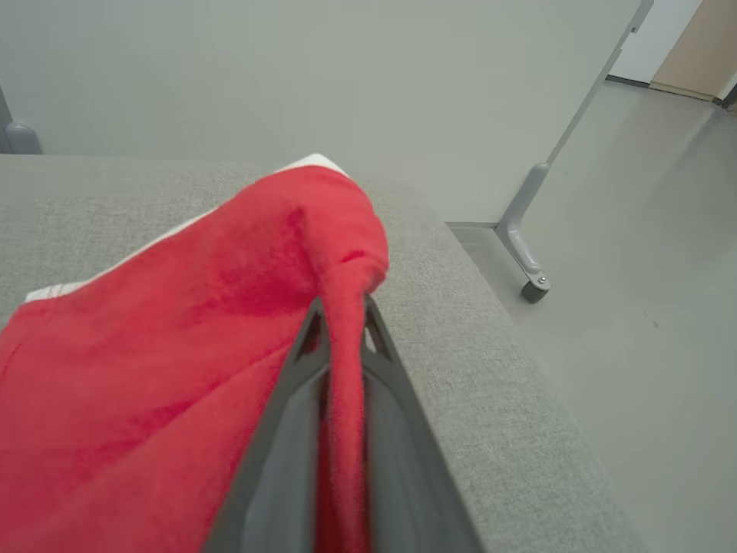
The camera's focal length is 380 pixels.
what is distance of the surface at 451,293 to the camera 28.7 centimetres.
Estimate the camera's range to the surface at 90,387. 11.2 centimetres.
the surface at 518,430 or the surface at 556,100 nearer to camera The surface at 518,430.
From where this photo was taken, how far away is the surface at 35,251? 20.0 centimetres.
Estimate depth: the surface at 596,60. 71.0 centimetres.
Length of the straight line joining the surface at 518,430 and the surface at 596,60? 75.8 centimetres.
